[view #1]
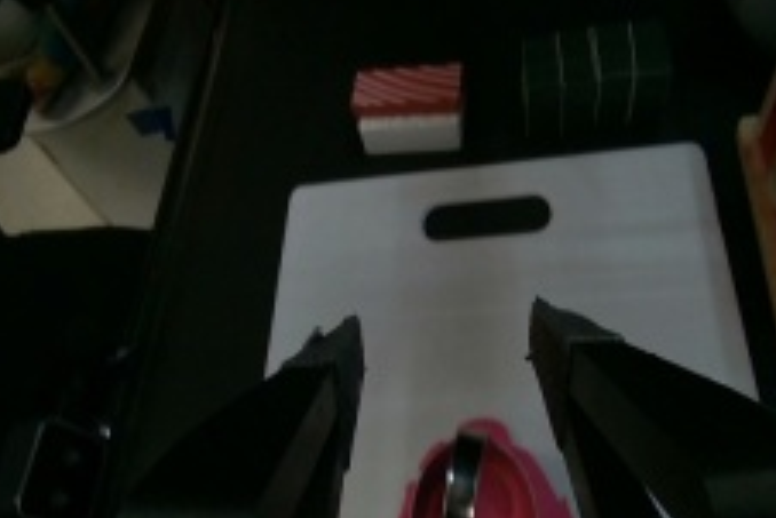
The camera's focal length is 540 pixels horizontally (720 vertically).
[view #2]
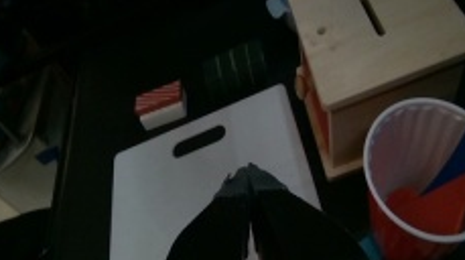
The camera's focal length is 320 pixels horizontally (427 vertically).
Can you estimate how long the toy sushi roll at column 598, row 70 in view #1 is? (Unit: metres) 0.089
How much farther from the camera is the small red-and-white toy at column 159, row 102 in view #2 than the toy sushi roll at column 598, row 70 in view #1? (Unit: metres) 0.139
